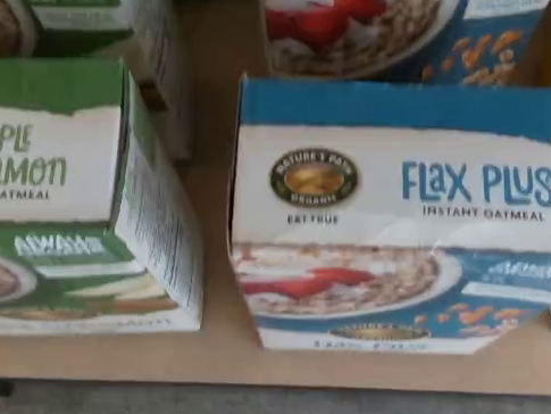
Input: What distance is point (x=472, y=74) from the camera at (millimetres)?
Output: Approximately 348 mm.
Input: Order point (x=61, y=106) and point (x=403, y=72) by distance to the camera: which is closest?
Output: That would be point (x=61, y=106).
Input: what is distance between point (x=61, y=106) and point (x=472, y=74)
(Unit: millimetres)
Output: I get 206 mm.
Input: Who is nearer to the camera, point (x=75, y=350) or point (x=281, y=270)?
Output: I'd say point (x=281, y=270).
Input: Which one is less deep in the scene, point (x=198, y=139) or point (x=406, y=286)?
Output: point (x=406, y=286)
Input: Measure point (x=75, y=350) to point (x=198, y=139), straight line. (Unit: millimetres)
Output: ~151 mm
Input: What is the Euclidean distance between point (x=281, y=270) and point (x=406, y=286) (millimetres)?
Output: I get 54 mm.
